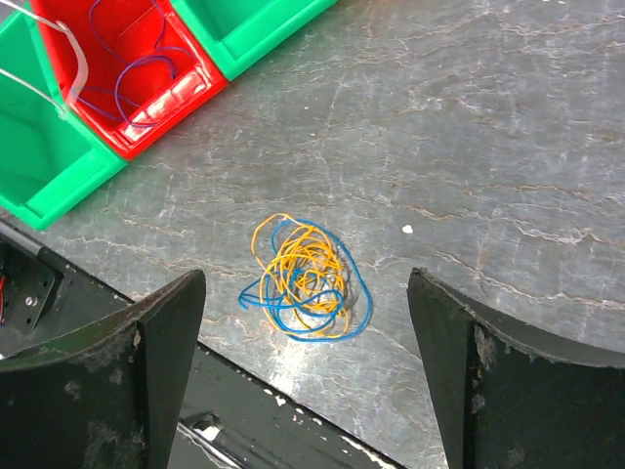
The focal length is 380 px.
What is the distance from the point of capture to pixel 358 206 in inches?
11.52

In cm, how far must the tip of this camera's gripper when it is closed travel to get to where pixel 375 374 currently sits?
15.0

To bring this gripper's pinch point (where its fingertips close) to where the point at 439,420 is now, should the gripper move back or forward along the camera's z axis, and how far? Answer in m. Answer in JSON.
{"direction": "back", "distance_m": 0.031}

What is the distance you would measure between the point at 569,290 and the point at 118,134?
36.5 cm

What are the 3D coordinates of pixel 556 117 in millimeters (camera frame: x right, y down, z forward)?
(167, -80, 256)

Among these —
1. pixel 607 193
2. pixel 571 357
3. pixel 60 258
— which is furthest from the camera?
pixel 60 258

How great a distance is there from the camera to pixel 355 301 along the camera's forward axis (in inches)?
11.05

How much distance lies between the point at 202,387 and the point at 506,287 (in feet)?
0.794

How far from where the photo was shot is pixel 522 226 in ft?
0.825

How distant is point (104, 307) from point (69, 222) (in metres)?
0.107

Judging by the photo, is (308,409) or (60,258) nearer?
(308,409)

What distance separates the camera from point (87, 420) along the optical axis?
0.234 ft

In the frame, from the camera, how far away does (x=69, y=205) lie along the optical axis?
0.362 metres

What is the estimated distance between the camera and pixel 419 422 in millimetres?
252

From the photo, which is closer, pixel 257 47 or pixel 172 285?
pixel 172 285

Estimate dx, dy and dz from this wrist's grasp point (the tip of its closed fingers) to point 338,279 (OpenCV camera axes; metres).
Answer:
(0.023, 0.015, 0.136)

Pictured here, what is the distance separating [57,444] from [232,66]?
0.305 meters

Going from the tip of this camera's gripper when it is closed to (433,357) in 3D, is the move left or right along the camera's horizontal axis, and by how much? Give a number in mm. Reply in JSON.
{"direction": "right", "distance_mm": 42}

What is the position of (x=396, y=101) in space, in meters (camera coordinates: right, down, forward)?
(0.067, -0.105, 0.297)

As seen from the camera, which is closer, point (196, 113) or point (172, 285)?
point (172, 285)

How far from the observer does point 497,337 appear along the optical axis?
0.084 m

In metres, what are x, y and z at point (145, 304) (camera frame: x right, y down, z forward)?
(-0.048, 0.020, 0.110)

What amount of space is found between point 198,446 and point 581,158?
0.345 meters

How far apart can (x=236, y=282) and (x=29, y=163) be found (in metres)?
0.270

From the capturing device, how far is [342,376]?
0.901 ft

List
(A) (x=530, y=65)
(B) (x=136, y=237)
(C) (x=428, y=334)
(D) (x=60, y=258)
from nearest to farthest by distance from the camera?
(C) (x=428, y=334)
(A) (x=530, y=65)
(B) (x=136, y=237)
(D) (x=60, y=258)

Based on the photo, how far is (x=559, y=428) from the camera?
0.063m
